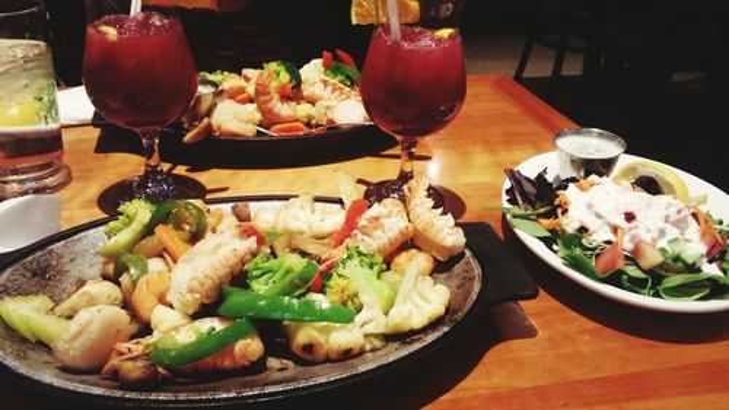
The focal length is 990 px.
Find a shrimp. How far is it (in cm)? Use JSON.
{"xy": [209, 267], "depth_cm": 56.5}
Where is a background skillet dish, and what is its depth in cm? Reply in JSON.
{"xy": [252, 146], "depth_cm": 84.2}
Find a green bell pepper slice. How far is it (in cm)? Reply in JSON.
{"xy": [280, 308], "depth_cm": 55.3}
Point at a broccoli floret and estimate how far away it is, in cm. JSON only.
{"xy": [362, 289], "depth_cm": 58.2}
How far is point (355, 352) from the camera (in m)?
0.555
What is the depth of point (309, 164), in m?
0.865
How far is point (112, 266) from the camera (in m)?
0.622
